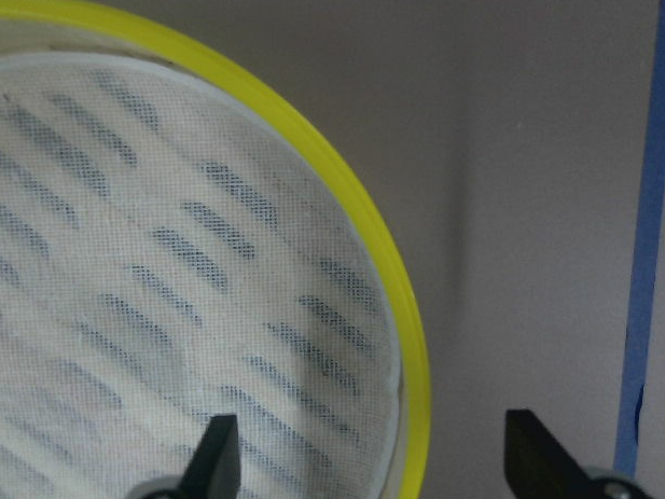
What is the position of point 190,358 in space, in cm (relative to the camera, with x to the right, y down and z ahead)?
(-4.9, 3.8, 17.3)

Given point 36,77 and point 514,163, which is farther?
point 514,163

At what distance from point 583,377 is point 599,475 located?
0.124 ft

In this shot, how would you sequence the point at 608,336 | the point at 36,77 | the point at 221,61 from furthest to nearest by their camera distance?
the point at 608,336 > the point at 36,77 > the point at 221,61

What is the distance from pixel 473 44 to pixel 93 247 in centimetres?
15.0

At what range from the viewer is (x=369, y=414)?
17.7 centimetres

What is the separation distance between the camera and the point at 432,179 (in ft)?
0.612

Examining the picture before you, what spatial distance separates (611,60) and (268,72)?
12.6 cm

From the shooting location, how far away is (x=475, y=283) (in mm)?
194

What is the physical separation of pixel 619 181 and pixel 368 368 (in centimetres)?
11.9

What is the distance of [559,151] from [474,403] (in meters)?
0.104

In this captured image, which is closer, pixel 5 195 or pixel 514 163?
pixel 5 195

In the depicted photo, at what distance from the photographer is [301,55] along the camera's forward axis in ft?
0.585

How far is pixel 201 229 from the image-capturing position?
16.5 centimetres

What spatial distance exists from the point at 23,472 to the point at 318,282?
0.407ft

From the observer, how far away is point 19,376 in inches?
6.72

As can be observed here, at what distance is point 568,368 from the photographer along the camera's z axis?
7.89 inches

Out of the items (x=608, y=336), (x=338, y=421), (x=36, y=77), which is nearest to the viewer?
(x=36, y=77)

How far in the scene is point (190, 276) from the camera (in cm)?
16.8

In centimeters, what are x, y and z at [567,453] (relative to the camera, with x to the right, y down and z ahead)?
(5.7, 5.0, 12.1)

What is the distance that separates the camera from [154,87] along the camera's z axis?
155 millimetres

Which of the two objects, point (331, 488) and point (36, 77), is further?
point (331, 488)

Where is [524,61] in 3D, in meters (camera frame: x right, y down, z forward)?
(0.070, -0.068, 0.180)
